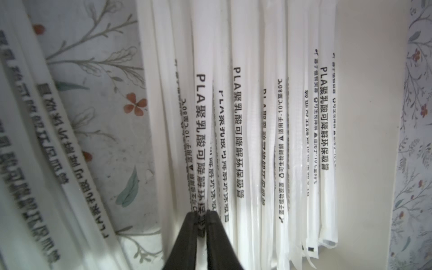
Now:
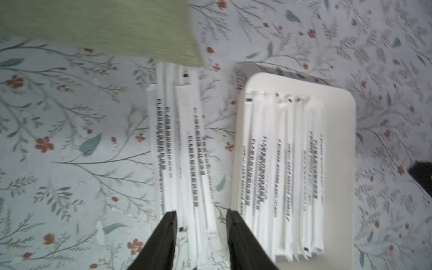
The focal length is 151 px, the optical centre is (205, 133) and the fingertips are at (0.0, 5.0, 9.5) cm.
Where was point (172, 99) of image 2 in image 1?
out of view
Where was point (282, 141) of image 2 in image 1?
[270, 78]
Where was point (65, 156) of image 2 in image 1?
out of view
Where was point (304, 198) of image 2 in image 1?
[308, 176]
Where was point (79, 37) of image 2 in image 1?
out of view
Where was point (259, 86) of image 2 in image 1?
out of view
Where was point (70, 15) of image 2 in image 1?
out of view
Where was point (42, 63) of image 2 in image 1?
out of view
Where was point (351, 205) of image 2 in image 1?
[391, 171]
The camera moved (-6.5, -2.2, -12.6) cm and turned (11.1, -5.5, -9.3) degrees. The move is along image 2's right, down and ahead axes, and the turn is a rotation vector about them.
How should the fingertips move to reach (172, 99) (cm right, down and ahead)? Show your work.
In image 1: out of view, so can't triangulate
Depth by eye ≈ 20.8 cm
Right of the camera ≈ -4.6 cm
Down from the camera ≈ -4.4 cm
From the fingertips = (right, down, depth) - fingertips = (-4.6, -4.4, 20.8) - (0.0, 5.0, 9.5) = (-4.6, -9.4, 11.3) cm
Would closing now pinch that exact spot? no
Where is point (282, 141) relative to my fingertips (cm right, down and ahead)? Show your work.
In image 1: (270, 78)
Lens distortion: small
Corrected for the turn = (270, 78) rotated by (-11.1, 5.5, 9.3) degrees = (290, 120)
Parallax in y = 120 - 141 = -21 px
Pixels from centre = 120 - 133 = -13 px
Depth = (focal length × move down - pixels from centre × move ahead) / parallax = (151 × (-2.2) - (-13) × (-12.6)) / (-21) = (-332.2 - 163.8) / (-21) = -496 / (-21) = 23.6 cm
Right of the camera = (x - centre x) × depth / focal length = (282 - 205) × 23.6 / 151 = 12.0 cm
Down from the camera = (y - centre y) × depth / focal length = (141 - 133) × 23.6 / 151 = 1.3 cm
From the fingertips = (right, down, depth) - fingertips = (12.0, 1.3, 23.6) - (0.0, 5.0, 9.5) = (12.0, -3.7, 14.1) cm
Would closing now pinch that exact spot? no
